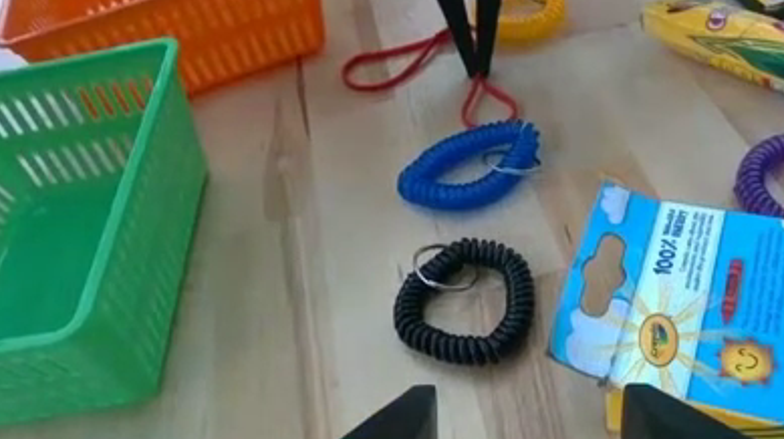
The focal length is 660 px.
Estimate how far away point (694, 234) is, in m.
0.201
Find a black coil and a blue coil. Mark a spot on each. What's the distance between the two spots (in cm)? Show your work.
Black coil: pixel (456, 349), depth ~ 21.1 cm
Blue coil: pixel (514, 135), depth ~ 27.0 cm
Gap across the image ~ 8.6 cm
Depth gap = 27.0 - 21.1 = 5.9 cm
Straight-line distance = sqrt(gap across the image**2 + depth gap**2) = sqrt(8.6**2 + 5.9**2) = 10.4 cm
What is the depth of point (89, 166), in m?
0.293
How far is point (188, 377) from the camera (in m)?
0.229
